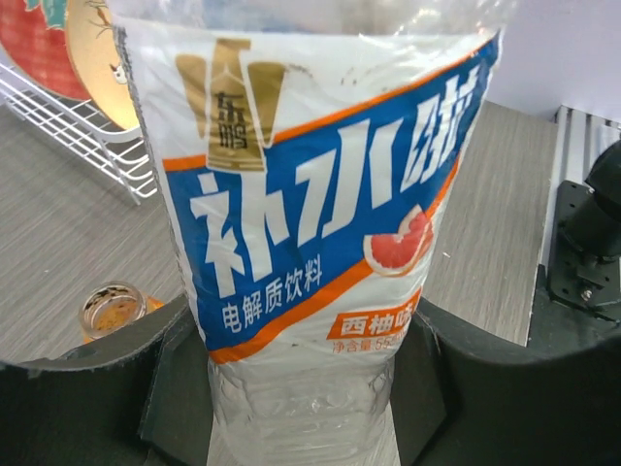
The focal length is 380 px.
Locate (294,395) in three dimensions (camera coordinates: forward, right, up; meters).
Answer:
(0.094, -0.004, -0.040)

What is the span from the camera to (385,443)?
0.966 ft

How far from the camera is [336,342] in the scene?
0.083 metres

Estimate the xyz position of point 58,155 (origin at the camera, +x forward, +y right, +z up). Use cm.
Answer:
(45.6, -30.6, 9.6)

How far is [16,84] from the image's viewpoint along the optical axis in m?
0.476

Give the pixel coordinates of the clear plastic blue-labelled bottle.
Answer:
(310, 243)

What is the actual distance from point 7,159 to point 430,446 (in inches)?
21.37

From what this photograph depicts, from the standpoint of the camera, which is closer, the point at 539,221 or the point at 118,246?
the point at 118,246

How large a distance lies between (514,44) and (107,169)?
0.621m

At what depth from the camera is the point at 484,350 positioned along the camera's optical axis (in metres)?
0.074

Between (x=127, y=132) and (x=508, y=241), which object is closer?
(x=127, y=132)

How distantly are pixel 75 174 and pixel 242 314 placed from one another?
45.6cm

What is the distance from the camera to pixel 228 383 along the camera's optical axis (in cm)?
9.3

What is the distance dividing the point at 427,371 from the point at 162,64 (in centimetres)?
8.3

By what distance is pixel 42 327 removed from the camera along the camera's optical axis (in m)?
0.326

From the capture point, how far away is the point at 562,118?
61.1 centimetres

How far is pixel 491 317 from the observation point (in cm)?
37.2

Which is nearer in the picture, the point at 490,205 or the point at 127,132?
the point at 127,132
